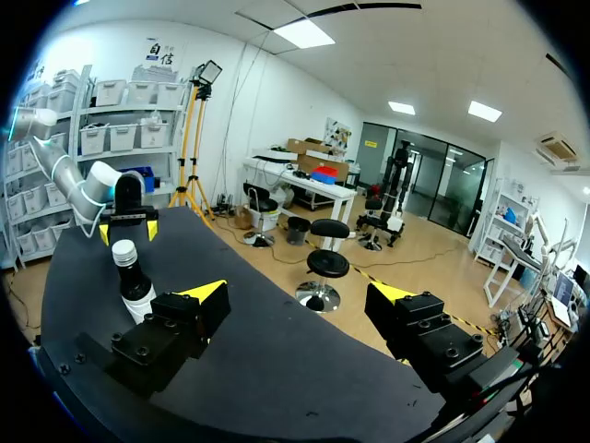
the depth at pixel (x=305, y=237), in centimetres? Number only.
221.6
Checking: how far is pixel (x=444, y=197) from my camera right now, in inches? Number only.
155.7
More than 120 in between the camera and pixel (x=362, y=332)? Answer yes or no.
no
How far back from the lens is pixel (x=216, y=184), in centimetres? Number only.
250.4
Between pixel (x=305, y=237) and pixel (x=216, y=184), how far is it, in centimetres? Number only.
144.9
